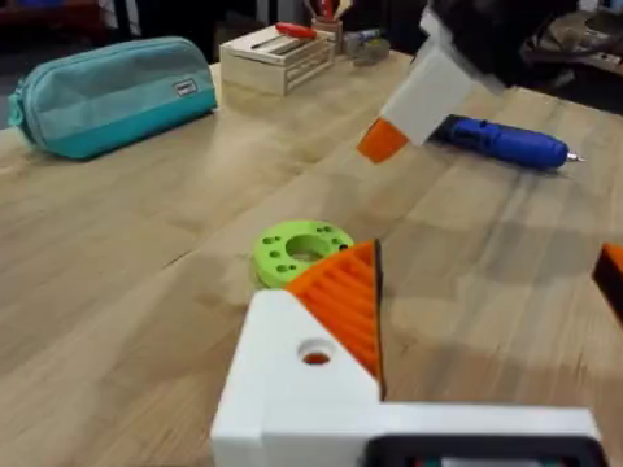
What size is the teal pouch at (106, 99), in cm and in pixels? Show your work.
Actual size: about 22.5 cm
Endpoints: (11, 125), (209, 71)
Apparent size = sqrt((209 - 11)^2 + (125 - 71)^2) = 205 px
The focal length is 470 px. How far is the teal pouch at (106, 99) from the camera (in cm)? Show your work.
Distance from the camera = focal length * actual size / apparent size = 470 * 22.5 / 205 = 51.6 cm
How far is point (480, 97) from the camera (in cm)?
84.3
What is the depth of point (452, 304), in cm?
40.6
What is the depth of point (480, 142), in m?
0.631
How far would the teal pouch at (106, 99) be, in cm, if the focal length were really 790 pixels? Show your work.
Distance from the camera = focal length * actual size / apparent size = 790 * 22.5 / 205 = 86.7 cm
